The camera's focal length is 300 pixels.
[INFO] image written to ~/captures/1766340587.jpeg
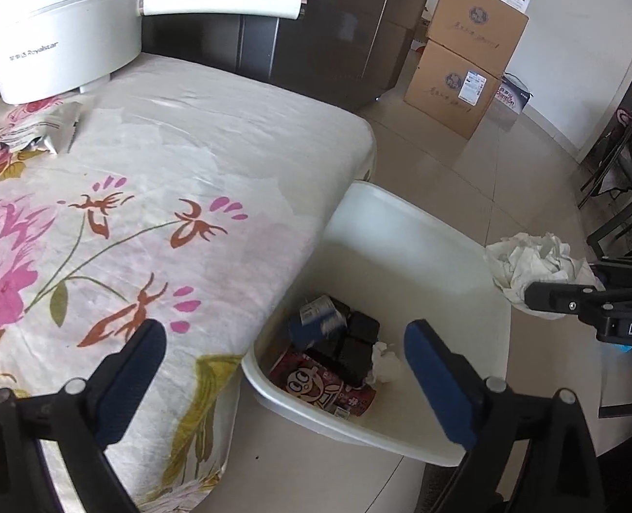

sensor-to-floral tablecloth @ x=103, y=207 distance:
153 millimetres.
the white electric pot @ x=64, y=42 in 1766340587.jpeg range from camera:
156 millimetres.
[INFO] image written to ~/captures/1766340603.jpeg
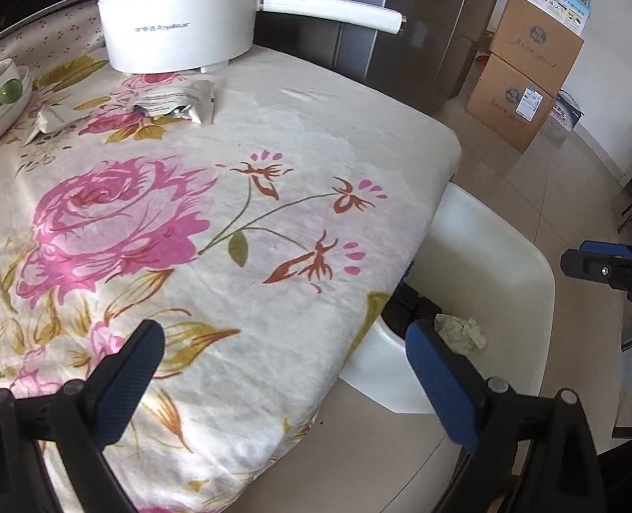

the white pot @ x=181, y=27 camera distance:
231 millimetres.
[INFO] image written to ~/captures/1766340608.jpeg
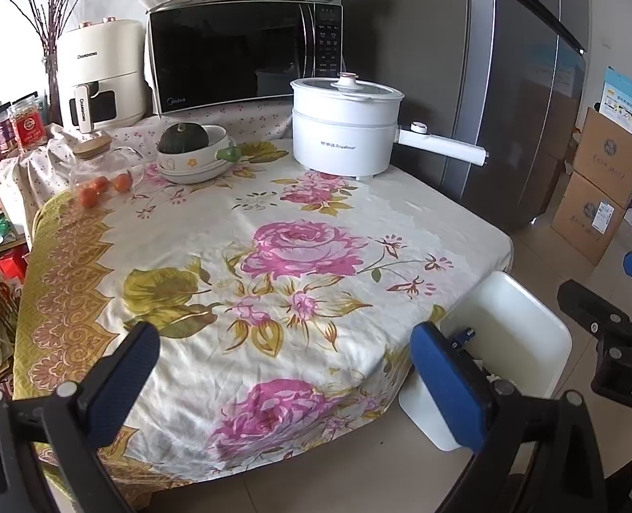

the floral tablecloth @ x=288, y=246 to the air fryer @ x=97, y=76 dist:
604 millimetres.
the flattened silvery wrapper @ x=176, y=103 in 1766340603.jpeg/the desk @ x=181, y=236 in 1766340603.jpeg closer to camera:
The desk.
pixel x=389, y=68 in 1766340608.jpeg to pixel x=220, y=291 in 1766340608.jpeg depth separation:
358 millimetres.
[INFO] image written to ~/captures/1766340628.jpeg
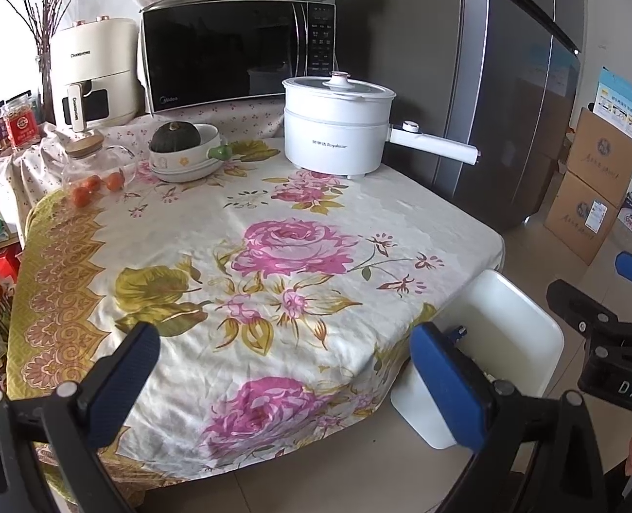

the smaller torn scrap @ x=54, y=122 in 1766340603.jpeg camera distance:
193 millimetres.
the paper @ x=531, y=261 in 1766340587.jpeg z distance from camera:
163 millimetres.
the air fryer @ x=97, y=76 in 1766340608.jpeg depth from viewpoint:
452 millimetres.
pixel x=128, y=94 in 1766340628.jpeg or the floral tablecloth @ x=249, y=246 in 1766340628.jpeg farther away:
Pixel x=128, y=94 in 1766340628.jpeg.
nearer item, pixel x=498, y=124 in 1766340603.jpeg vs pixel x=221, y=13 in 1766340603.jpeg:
Pixel x=221, y=13 in 1766340603.jpeg.
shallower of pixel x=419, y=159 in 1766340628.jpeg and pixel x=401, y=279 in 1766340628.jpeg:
Pixel x=401, y=279 in 1766340628.jpeg.
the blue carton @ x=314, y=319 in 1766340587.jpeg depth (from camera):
401 millimetres.
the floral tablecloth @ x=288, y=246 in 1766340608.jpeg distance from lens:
417 millimetres.
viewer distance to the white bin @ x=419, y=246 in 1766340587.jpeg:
318 millimetres.
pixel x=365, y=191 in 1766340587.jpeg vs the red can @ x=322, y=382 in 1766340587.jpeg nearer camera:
Pixel x=365, y=191 in 1766340587.jpeg.
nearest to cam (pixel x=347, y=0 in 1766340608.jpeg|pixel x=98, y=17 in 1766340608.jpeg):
Pixel x=98, y=17 in 1766340608.jpeg.
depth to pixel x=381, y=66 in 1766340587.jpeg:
779 millimetres.
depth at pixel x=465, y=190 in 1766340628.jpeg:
671 millimetres.
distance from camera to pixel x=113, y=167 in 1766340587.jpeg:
173 millimetres.
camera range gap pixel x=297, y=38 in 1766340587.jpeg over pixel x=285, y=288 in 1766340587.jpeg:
215 millimetres.
